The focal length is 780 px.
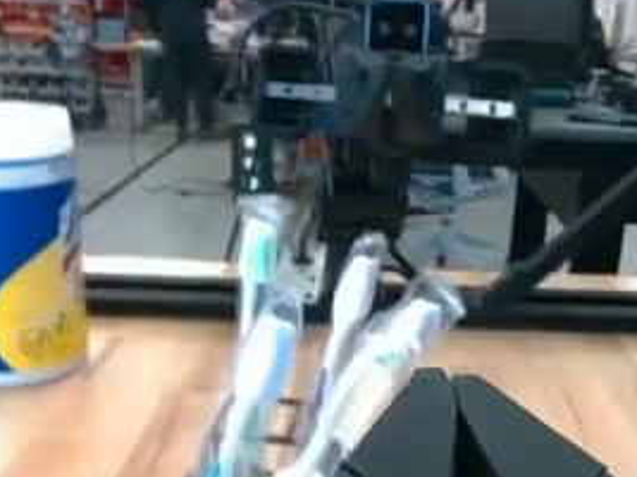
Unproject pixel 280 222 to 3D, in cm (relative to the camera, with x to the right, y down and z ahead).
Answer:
(-1.9, -0.8, 40.2)

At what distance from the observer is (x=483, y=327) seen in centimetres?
82.4

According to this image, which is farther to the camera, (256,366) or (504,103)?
(504,103)

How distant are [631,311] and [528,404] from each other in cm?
24.3

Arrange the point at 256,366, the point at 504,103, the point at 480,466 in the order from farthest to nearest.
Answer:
the point at 504,103, the point at 256,366, the point at 480,466

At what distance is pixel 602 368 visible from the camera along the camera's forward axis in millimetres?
728

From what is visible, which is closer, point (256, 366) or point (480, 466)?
point (480, 466)

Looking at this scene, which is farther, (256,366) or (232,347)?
(232,347)

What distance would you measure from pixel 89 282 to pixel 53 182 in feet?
0.845

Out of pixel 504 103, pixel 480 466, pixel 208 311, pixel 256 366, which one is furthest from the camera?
pixel 208 311

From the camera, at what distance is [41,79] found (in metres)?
5.187

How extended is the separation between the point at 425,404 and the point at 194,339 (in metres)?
0.700

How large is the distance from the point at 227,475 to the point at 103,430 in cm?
34.6

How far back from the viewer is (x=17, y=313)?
65.2 centimetres

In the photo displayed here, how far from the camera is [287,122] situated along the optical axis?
1.763 ft

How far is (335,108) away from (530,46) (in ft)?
2.883

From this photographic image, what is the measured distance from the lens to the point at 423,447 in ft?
0.264

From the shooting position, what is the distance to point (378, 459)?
0.255ft

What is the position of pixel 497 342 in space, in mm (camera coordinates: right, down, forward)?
(187, 108, 789)

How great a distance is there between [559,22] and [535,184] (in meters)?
0.370

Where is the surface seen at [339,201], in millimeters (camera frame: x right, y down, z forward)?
(21, -34, 723)

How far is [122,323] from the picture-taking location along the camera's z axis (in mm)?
812

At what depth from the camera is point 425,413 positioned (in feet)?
0.298
